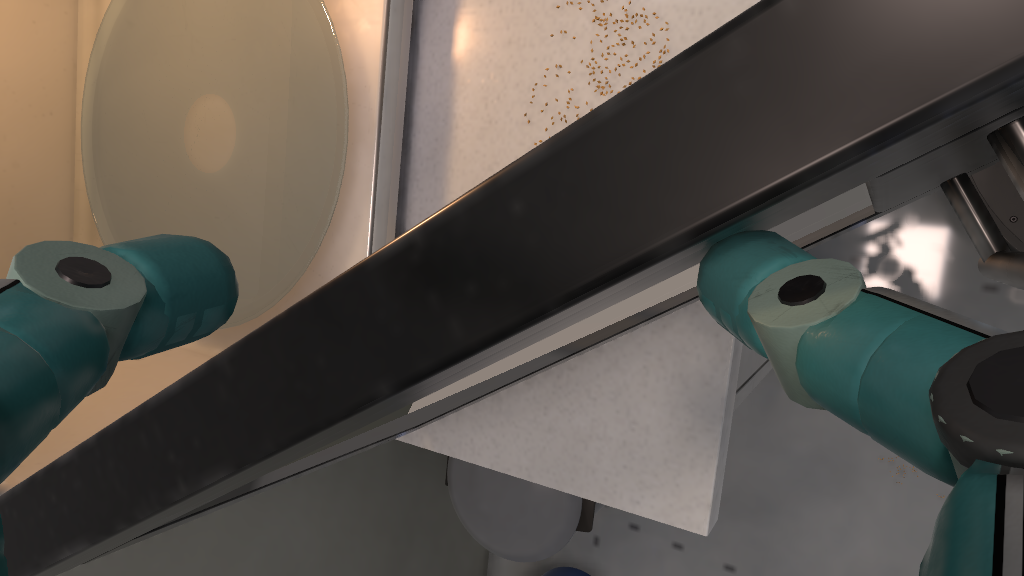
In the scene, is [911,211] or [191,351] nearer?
[191,351]

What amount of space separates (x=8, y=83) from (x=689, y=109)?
626 mm

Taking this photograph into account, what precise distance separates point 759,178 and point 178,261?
9.0 cm

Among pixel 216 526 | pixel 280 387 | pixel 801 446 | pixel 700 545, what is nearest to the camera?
pixel 280 387

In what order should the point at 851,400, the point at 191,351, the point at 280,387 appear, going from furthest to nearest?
1. the point at 191,351
2. the point at 280,387
3. the point at 851,400

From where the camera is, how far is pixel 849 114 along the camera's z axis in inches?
3.82

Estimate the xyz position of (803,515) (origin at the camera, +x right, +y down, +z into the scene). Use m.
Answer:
(0.527, 0.411, 1.232)

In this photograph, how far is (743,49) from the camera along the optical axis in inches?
4.06

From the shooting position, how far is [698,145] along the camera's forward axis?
10.7 centimetres

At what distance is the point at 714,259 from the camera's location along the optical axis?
117 mm

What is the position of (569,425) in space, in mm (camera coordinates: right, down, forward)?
(37, 89, 439)

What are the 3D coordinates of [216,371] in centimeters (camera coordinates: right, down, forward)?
(-7.2, 2.0, 16.5)

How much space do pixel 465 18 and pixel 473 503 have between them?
2.764ft

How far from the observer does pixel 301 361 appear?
0.152 metres

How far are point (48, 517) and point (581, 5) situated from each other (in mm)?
371

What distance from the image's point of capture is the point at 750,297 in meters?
0.103

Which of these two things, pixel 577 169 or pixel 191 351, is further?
pixel 191 351

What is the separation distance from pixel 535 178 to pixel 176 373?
426mm

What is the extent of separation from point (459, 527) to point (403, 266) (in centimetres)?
138.4

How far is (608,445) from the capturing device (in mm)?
427

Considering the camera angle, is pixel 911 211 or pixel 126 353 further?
pixel 911 211

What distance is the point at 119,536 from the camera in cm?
20.4

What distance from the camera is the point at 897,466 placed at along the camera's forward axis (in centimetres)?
115.6
